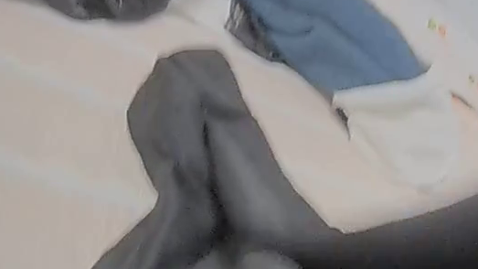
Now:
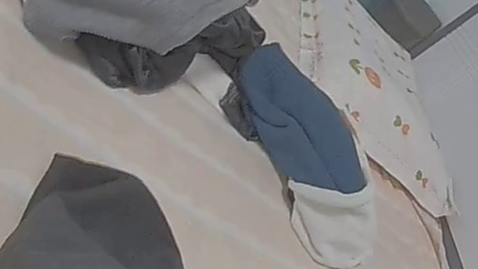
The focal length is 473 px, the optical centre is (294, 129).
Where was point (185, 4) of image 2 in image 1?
out of view
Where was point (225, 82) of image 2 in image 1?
[224, 2]
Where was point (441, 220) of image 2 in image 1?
out of view
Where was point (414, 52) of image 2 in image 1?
out of view
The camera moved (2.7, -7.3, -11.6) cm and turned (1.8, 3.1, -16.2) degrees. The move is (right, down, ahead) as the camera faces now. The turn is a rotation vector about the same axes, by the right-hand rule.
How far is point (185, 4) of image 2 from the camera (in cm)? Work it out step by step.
In image 1: out of view, so can't triangulate
Depth ~ 44.4 cm
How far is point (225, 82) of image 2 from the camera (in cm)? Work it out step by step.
In image 1: (224, 2)
Lens distortion: small
Corrected for the turn = (224, 2) rotated by (-1.8, -3.1, 16.2) degrees = (235, -1)
Parallax in y = -1 - 82 = -83 px
Pixels from centre = -1 - 129 = -130 px
Depth = (focal length * move down - pixels from centre * move ahead) / parallax = (473 * (-7.3) - (-130) * (-11.6)) / (-83) = (-3452.9 - 1508) / (-83) = -4960.9 / (-83) = 59.8 cm
